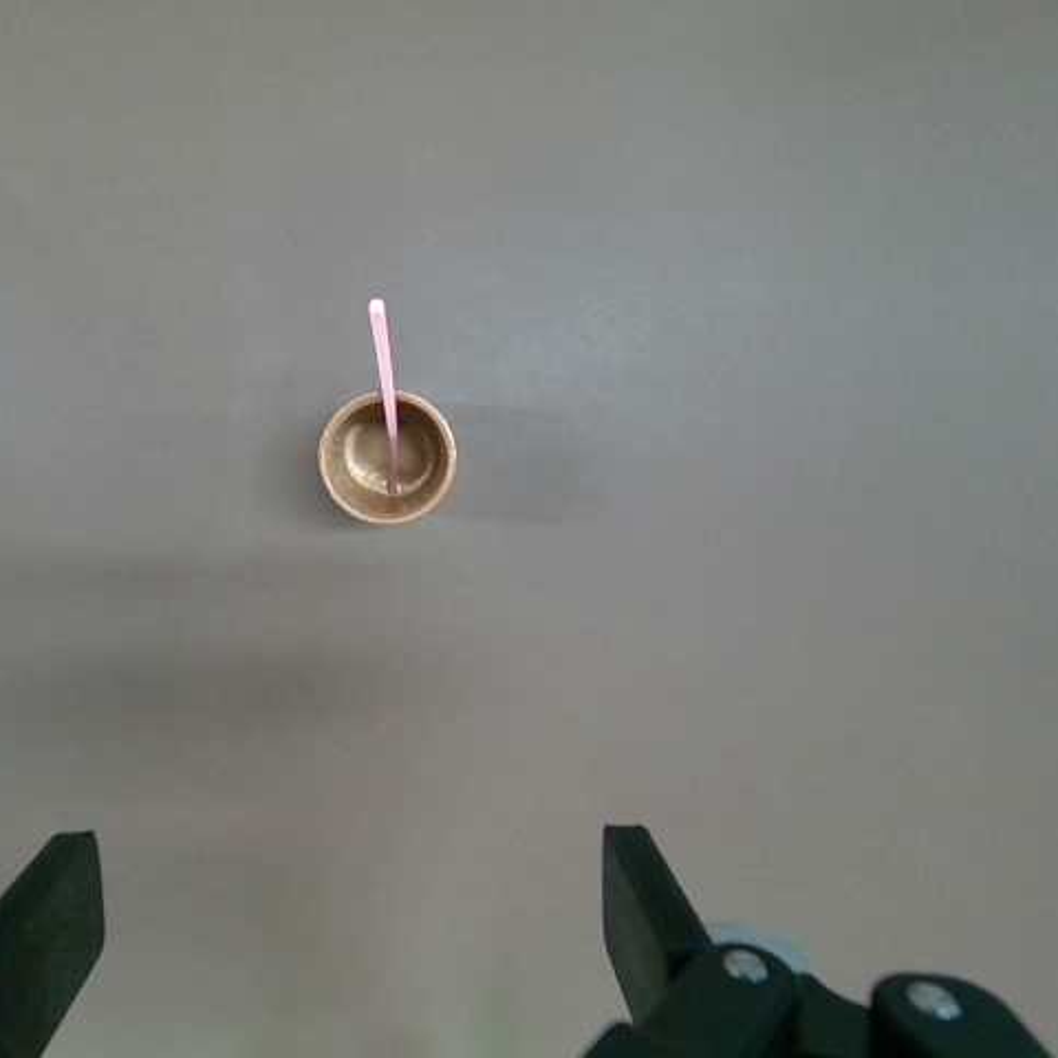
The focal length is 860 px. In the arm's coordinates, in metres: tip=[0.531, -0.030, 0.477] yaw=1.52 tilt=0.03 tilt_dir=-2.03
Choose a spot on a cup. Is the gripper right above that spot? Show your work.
Cup: at (347, 486)
Going straight down, the gripper lands at: (403, 543)
Offset right in the picture: about -0.034 m
Offset up in the picture: about 0.048 m
Picture right, in the arm's axes = (cos(yaw), sin(yaw)) = (cos(1.52), sin(1.52)) = (0.051, 0.999)
Picture up, in the arm's axes = (-sin(yaw), cos(yaw)) = (-0.999, 0.051)
Move = offset right * picture right + offset up * picture up = -0.034 * (0.051, 0.999) + 0.048 * (-0.999, 0.051) = (-0.050, -0.032) m
Target = tip + move = (0.531, -0.030) + (-0.050, -0.032) = (0.481, -0.062) m
Distance to move = sqrt((-0.050)^2 + (-0.032)^2) = 0.059 m
Lined up (within 0.02 m)? 0.059 >= 0.02, so no
